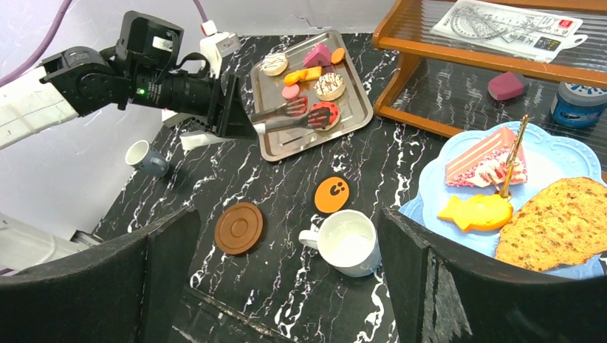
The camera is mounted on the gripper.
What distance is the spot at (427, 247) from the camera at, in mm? ~93 mm
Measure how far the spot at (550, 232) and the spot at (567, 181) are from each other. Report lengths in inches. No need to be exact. ~2 in
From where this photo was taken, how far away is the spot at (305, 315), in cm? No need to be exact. ~52 cm
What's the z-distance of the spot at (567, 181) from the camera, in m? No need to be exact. ~0.27 m
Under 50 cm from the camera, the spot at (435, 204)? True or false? true
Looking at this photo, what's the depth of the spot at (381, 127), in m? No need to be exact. ~0.65 m
